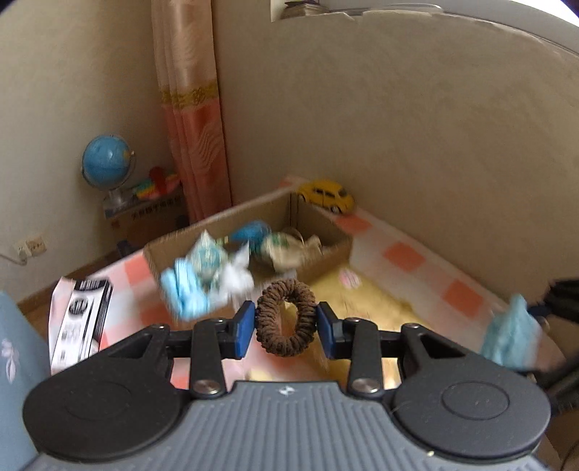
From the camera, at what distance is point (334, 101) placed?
0.438 m

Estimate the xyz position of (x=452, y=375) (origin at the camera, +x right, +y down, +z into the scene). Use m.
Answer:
(0.045, 0.036, 0.056)

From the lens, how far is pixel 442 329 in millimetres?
280

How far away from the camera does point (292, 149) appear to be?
0.592 metres

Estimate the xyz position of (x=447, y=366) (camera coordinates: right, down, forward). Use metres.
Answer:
(0.046, 0.035, 0.060)

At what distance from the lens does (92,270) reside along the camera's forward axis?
1.062 m

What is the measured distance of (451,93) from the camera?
0.269 meters

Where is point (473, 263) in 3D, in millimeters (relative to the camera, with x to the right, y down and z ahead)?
(288, 31, 340)

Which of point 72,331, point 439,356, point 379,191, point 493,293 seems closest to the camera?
point 439,356

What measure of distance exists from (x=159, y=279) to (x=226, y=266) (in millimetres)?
83

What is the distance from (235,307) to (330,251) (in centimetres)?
12.3

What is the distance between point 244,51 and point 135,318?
2.162 ft

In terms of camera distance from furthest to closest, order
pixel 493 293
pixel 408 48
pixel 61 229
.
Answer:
pixel 61 229 → pixel 493 293 → pixel 408 48

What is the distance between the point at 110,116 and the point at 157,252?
92.6cm

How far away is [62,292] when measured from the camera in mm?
337

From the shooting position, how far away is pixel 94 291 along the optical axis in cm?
31.2

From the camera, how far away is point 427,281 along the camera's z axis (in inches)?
13.52

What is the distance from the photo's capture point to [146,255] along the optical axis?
293 millimetres

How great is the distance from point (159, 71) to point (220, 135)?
31.6cm

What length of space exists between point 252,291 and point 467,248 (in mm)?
322

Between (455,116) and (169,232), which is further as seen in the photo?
(169,232)

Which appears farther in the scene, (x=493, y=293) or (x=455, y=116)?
(x=493, y=293)

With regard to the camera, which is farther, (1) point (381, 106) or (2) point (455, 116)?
(1) point (381, 106)
